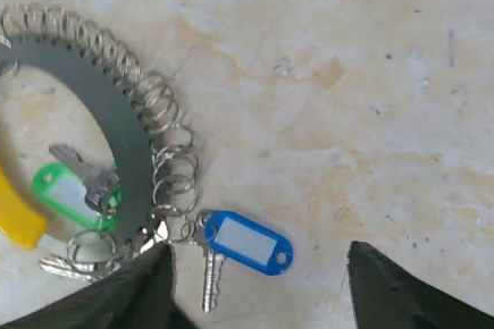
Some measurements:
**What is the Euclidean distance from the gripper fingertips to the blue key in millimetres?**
86

